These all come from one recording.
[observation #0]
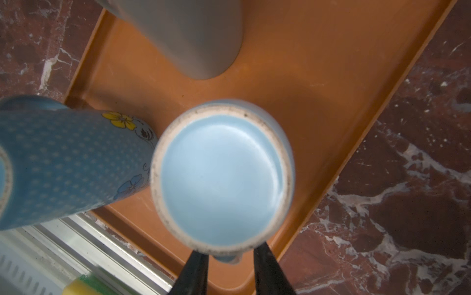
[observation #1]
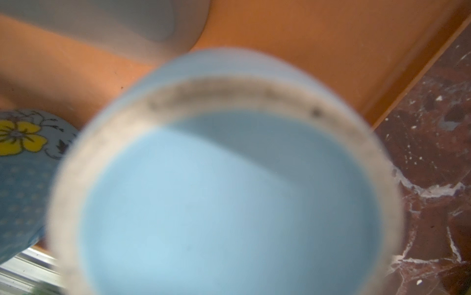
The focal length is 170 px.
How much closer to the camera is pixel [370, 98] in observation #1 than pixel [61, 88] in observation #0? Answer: 67 mm.
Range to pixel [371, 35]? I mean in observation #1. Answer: 113 mm.
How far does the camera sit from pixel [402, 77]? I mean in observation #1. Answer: 118 mm.
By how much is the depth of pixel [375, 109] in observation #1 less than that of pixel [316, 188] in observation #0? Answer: 36 mm.
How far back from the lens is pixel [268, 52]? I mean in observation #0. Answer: 160 mm.
